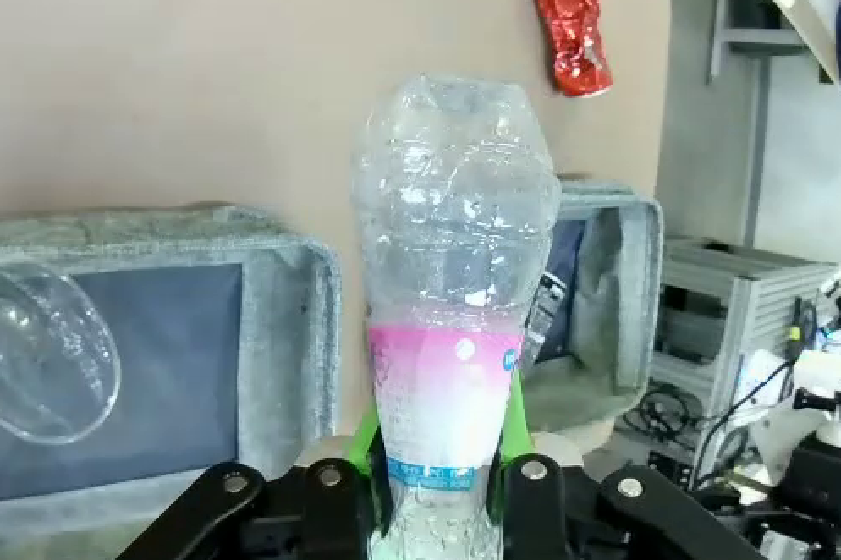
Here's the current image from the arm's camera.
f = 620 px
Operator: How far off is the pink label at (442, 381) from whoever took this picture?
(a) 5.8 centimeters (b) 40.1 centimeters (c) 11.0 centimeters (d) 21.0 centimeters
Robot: c
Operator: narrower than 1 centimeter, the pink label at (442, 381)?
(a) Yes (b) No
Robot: b
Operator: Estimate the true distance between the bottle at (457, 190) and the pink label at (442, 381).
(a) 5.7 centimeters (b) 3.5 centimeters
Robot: b
